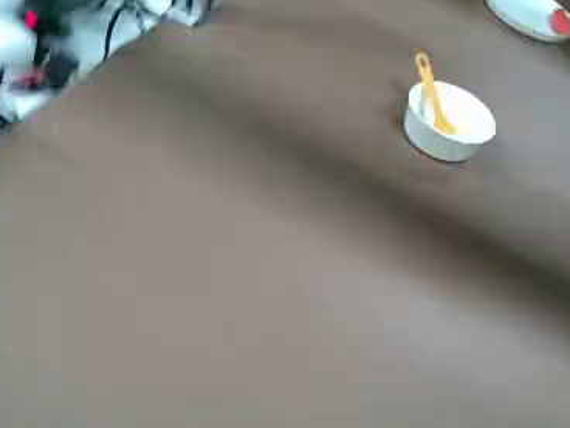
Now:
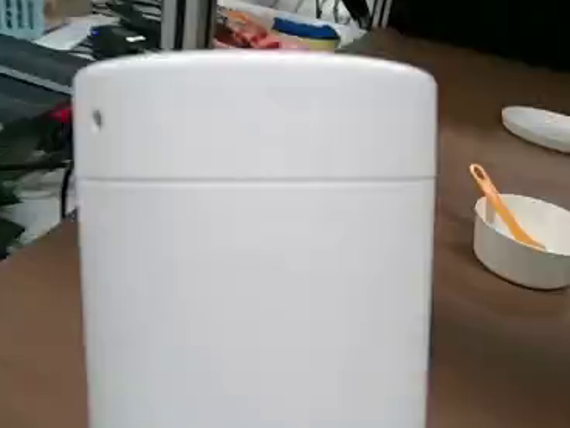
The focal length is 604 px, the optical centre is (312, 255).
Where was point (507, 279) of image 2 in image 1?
[420, 150]
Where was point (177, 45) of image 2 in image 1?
out of view
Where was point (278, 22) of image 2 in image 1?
out of view
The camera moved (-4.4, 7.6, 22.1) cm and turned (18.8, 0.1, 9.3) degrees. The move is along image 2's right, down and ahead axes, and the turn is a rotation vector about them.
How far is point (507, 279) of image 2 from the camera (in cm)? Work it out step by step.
In image 1: (420, 150)
Lens distortion: small
With the camera's turn undone = (420, 150) rotated by (-18.8, -0.1, -9.3) degrees = (416, 333)
Shift in x = 416 − 507 = -91 px
Pixels from centre = 416 − 312 = 104 px
Depth = (focal length × move right − pixels from centre × move ahead) / shift = (604 × (-4.4) − 104 × 22.1) / (-91) = (-2657.6 − 2298.4) / (-91) = -4956 / (-91) = 54.5 cm
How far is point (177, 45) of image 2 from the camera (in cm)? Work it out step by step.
In image 1: out of view, so can't triangulate
Estimated depth ≈ 57.1 cm
